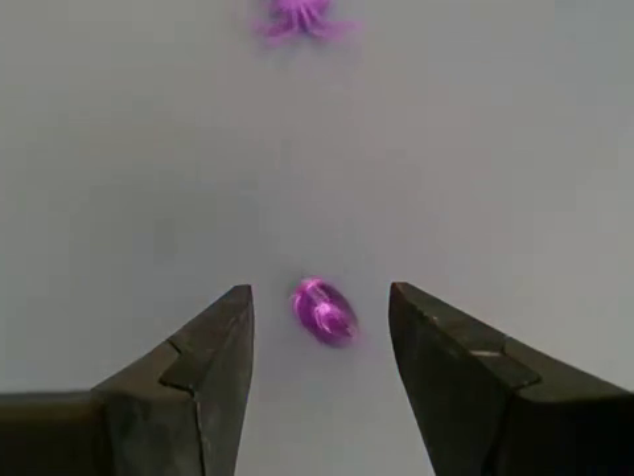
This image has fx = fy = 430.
[request] So which is further, the point at <221, 339> or the point at <538, 336>?
[reply] the point at <538, 336>
[request] What's the depth to the point at <503, 91> (cm)? Round it.
[reply] 14 centimeters
[request] What's the z-distance of the point at <507, 374> from the camera (cm)? Round it.
[reply] 6 centimeters
[request] I want to know how far the point at <573, 238> is from the camera. (Unit: cm) Round it.
[reply] 15 centimeters
[request] In three-dimensional space, how far apart are the point at <221, 339> and the point at <507, 374> (cm)? Round it.
[reply] 4 centimeters
[request] How far off is the point at <226, 99> from whoever took this picture (cm)? Round it.
[reply] 12 centimeters
[request] From where this photo was taken, how far away is the point at <433, 385> (cm)? Round it.
[reply] 8 centimeters
